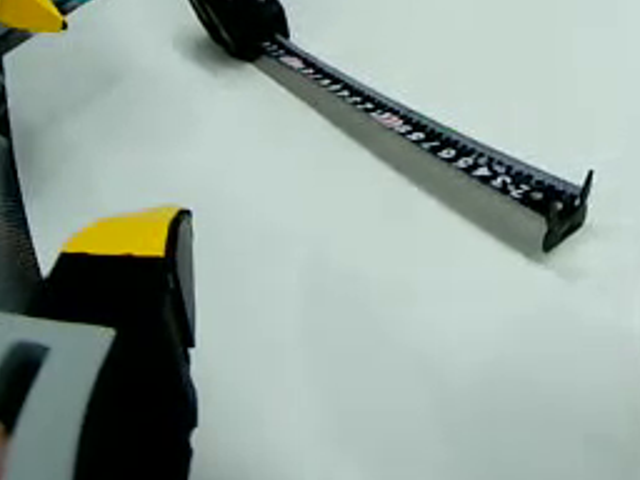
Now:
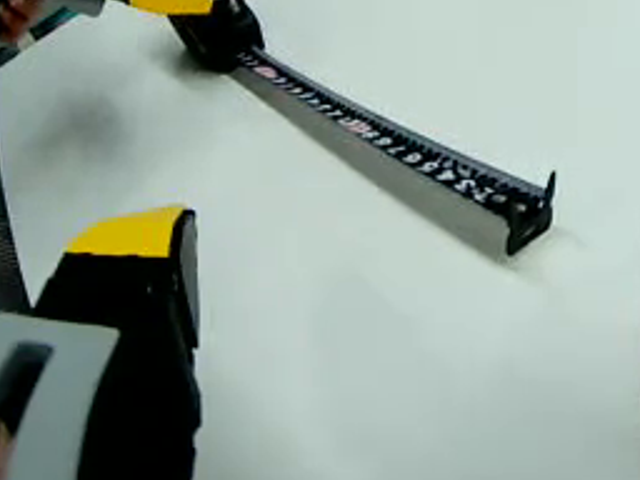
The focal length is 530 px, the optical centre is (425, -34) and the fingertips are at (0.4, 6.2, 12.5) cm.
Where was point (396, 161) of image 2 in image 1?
[430, 155]
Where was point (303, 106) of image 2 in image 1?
[333, 98]
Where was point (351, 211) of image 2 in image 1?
[382, 205]
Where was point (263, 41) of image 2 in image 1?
[288, 30]
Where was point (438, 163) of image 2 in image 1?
[473, 159]
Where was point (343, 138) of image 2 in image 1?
[375, 131]
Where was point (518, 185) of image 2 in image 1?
[554, 182]
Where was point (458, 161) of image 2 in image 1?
[493, 157]
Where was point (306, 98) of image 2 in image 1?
[335, 90]
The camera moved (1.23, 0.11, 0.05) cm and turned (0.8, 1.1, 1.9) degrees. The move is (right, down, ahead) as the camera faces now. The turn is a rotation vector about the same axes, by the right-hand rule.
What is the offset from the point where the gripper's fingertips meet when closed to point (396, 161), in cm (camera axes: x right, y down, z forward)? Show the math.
Match in image 1: (430, 155)
Lens distortion: small
Without the rotation = (430, 155) rotated by (-0.8, -1.1, -1.9) degrees = (426, 163)
Disparity in x = 426 - 396 = 30 px
Pixels from centre = 426 - 425 = 1 px
Depth = (focal length * move right - pixels from centre * move ahead) / disparity = (530 * 1.23 - 1 * 0.05) / 30 = (651.9 - 0.05) / 30 = 651.85 / 30 = 21.7 cm
Right of the camera: about -1.3 cm
Down from the camera: about 8.4 cm
From the fingertips = (right, down, depth) - fingertips = (-1.3, 8.4, 21.7) - (0.4, 6.2, 12.5) = (-1.7, 2.2, 9.2) cm
Between the fingers? no
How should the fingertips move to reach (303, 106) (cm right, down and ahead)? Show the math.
Match in image 1: (333, 98)
Lens distortion: small
Without the rotation = (333, 98) rotated by (-0.8, -1.1, -1.9) degrees = (327, 110)
Disparity in x = 327 - 303 = 24 px
Pixels from centre = 327 - 425 = -98 px
Depth = (focal length * move right - pixels from centre * move ahead) / disparity = (530 * 1.23 - (-98) * 0.05) / 24 = (651.9 - (-4.9)) / 24 = 656.8 / 24 = 27.4 cm
Right of the camera: about -6.6 cm
Down from the camera: about 7.6 cm
From the fingertips = (right, down, depth) - fingertips = (-6.6, 7.6, 27.4) - (0.4, 6.2, 12.5) = (-7.0, 1.4, 14.9) cm
Between the fingers? no
